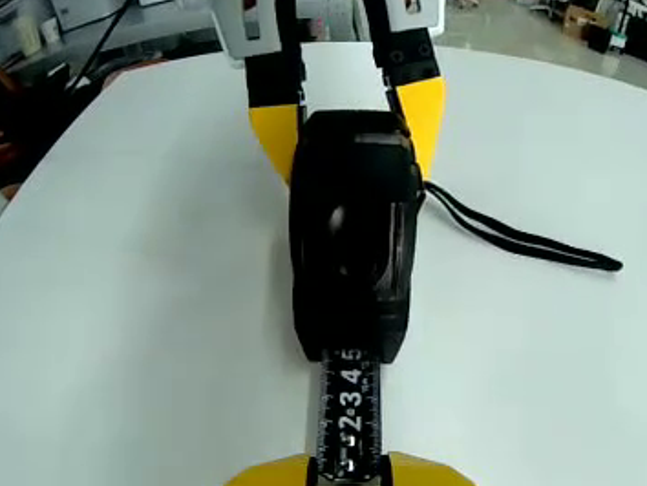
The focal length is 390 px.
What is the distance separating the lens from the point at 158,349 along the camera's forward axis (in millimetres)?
172

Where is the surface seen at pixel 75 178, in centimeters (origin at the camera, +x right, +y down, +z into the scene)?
(-21.5, -6.0, 28.3)

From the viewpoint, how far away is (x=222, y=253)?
213 mm

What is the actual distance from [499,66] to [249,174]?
346 millimetres

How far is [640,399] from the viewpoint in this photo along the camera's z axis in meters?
0.135

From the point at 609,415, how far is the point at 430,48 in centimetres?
18.6

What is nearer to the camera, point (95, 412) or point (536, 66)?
point (95, 412)

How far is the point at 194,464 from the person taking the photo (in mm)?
134

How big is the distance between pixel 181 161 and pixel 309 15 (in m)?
0.715

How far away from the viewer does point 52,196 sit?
10.59 inches

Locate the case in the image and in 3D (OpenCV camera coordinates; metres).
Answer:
(355, 254), at (0.011, 0.004, 0.130)

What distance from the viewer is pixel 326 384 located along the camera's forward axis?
0.134m

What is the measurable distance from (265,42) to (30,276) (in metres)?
0.215

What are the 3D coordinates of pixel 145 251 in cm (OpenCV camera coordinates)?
(-10.8, 0.3, 21.7)

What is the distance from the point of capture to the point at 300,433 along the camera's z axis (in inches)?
5.65

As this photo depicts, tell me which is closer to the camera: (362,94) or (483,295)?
(483,295)

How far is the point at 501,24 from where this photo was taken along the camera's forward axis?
122.15 inches

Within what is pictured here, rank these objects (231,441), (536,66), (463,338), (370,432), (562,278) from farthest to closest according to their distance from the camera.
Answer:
(536,66) → (562,278) → (463,338) → (231,441) → (370,432)
